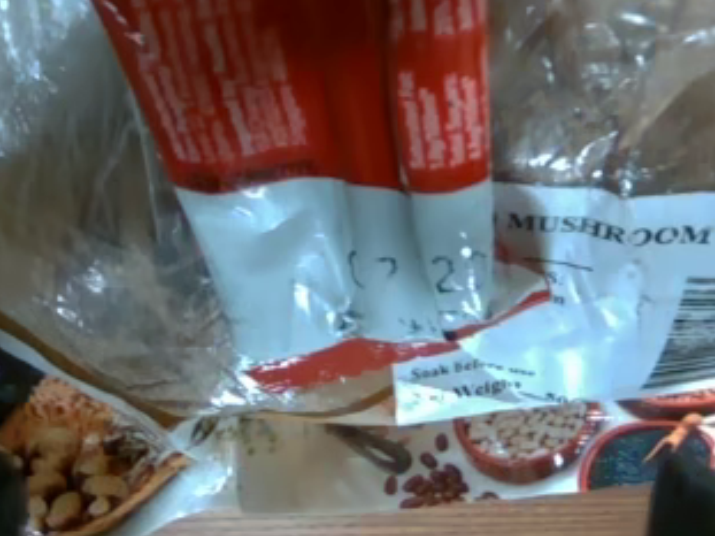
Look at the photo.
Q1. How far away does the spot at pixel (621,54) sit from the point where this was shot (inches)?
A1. around 2.4 inches

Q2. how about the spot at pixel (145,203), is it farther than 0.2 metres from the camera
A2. no

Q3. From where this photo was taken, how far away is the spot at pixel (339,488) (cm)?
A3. around 11.0 centimetres

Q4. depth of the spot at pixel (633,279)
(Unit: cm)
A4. around 8.2 centimetres

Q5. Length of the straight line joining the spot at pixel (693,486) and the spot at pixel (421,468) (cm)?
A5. around 3.7 centimetres

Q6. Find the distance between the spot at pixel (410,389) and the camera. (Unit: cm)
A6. around 9.5 centimetres

